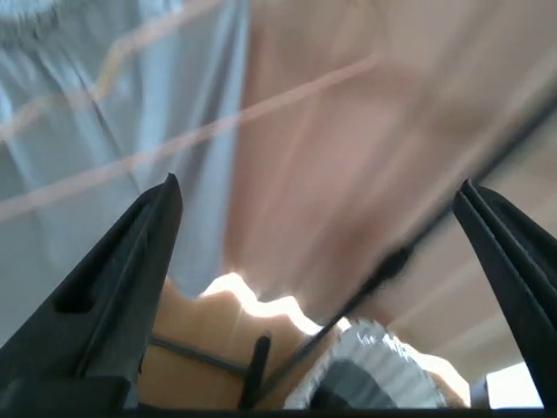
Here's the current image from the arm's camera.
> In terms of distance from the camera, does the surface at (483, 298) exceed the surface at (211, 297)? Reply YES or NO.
NO
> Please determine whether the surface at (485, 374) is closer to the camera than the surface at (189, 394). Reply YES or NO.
NO
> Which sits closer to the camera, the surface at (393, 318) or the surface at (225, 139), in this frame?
The surface at (225, 139)
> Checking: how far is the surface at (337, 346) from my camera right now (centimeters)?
76.0cm
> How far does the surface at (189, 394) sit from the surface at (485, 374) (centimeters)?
87.6cm
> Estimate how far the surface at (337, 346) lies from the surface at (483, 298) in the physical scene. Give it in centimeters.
38.8cm
